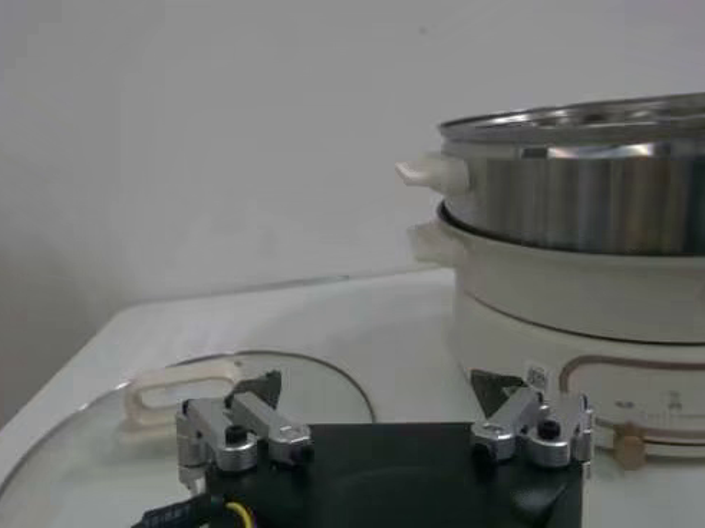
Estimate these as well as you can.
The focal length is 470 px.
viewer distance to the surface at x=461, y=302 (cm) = 39
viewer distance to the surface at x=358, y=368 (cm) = 46
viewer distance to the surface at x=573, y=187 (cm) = 27
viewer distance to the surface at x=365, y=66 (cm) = 61
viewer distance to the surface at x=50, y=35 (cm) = 58
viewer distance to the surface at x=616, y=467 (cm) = 31
